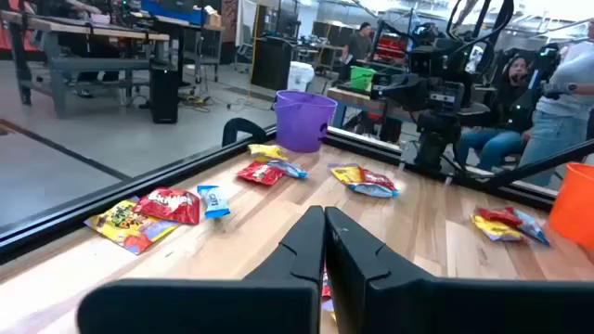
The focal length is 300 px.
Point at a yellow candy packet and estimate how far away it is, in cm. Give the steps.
Position in the image: (264, 152)
Edge pixels: (251, 153), (283, 153)
Apparent span = 283 - 251 = 32 px
Physical span ≈ 6.7 cm
Distance from the camera = focal length * physical span / apparent span = 300 * 6.7 / 32 = 62.8 cm
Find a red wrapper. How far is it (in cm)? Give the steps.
Position in the image: (170, 204)
Edge pixels: (141, 199), (199, 209)
Apparent span = sqrt((199 - 141)^2 + (209 - 199)^2) = 59 px
Physical span ≈ 7.3 cm
Distance from the camera = focal length * physical span / apparent span = 300 * 7.3 / 59 = 37.1 cm
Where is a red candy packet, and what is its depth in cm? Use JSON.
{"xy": [497, 214], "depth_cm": 53.2}
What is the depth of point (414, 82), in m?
0.53
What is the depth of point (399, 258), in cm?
6.8
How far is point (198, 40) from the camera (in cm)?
418.4
